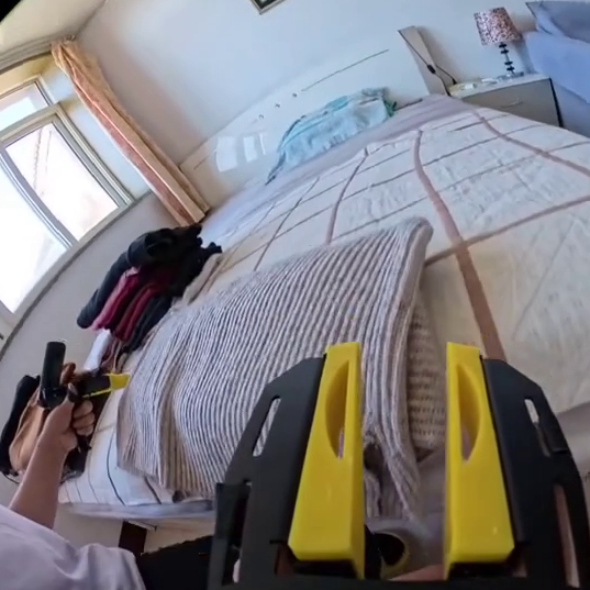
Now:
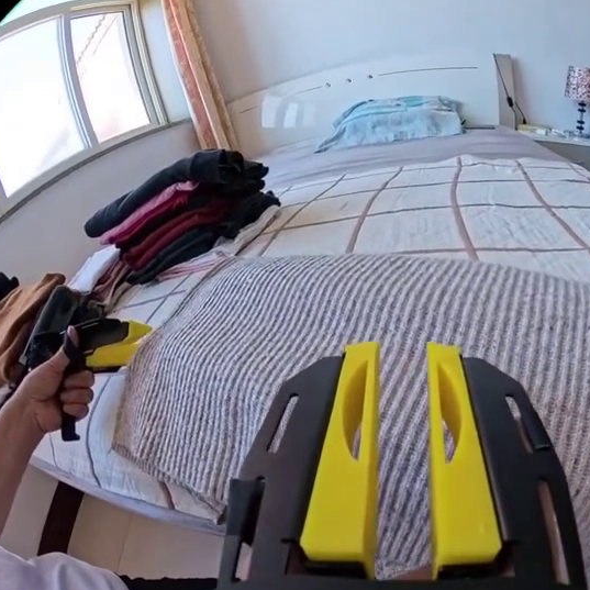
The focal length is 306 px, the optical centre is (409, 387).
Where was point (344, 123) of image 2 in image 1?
[283, 147]
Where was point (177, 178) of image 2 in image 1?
[124, 268]
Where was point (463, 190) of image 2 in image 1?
[353, 182]
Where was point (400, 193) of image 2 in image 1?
[305, 207]
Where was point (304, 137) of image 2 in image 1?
[263, 167]
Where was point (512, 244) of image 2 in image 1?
[363, 222]
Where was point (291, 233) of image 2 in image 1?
[223, 276]
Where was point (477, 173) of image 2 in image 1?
[380, 155]
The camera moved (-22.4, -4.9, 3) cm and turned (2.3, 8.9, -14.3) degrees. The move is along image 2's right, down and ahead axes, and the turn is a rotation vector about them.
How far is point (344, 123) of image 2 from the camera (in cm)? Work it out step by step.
Same point in image 1: (283, 147)
Lens distortion: too large to triangulate
Depth ≈ 133.7 cm
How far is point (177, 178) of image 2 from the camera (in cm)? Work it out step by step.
Same point in image 1: (124, 268)
Lens distortion: too large to triangulate
Depth ≈ 36.5 cm
